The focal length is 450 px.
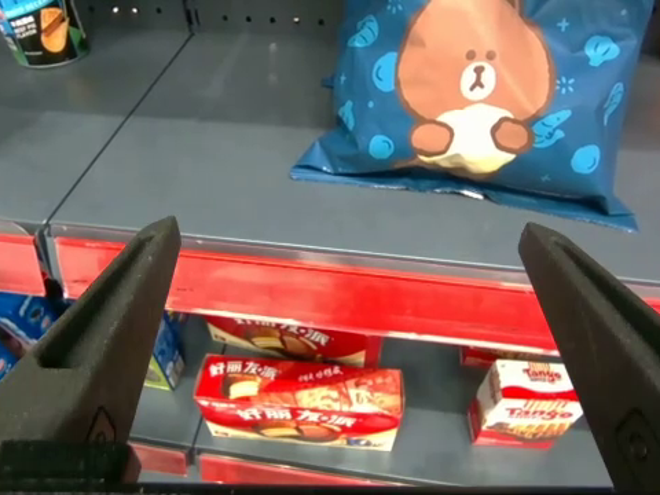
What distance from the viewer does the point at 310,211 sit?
0.29m

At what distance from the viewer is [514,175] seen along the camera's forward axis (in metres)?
0.29

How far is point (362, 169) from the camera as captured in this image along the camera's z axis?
0.30 meters

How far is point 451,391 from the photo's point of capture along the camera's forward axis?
0.65 meters

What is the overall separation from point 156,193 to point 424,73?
0.19 meters

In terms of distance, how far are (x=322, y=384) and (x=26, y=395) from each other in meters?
0.51

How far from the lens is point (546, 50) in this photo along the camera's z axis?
0.25 meters

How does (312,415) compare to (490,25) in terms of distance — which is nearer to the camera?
(490,25)

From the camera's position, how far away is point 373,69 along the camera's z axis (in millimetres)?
266

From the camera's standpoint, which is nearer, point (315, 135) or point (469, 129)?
point (469, 129)

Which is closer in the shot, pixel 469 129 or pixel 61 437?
pixel 61 437

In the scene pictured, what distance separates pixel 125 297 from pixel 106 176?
0.831ft

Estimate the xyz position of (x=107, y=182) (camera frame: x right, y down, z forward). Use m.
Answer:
(-0.152, -0.045, 0.305)

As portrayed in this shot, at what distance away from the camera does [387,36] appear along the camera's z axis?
0.844 feet

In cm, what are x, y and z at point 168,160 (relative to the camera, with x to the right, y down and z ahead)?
(-11.7, -6.3, 32.3)

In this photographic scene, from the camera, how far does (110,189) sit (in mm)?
300

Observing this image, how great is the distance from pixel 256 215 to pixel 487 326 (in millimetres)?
157

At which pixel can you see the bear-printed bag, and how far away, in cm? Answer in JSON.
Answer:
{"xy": [477, 103], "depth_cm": 26.4}
